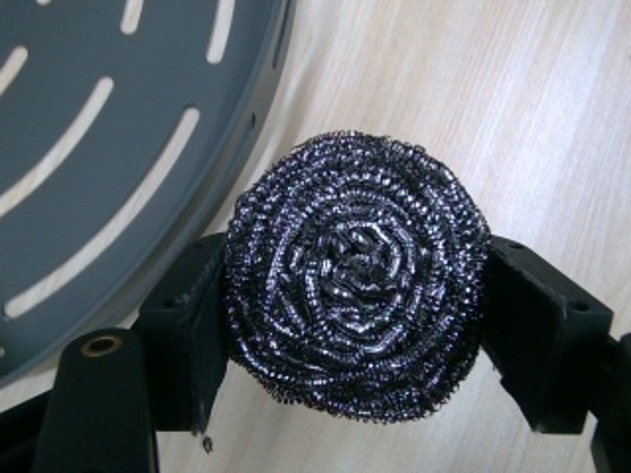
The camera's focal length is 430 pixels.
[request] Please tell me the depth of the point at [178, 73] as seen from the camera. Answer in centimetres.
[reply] 18.7 cm
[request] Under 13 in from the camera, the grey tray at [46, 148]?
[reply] yes
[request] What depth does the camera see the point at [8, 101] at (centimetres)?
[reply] 18.6 cm
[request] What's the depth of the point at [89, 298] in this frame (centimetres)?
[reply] 18.1 cm
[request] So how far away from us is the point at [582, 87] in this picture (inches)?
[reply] 7.5 in
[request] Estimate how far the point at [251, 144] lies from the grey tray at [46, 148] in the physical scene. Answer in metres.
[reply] 0.089 m
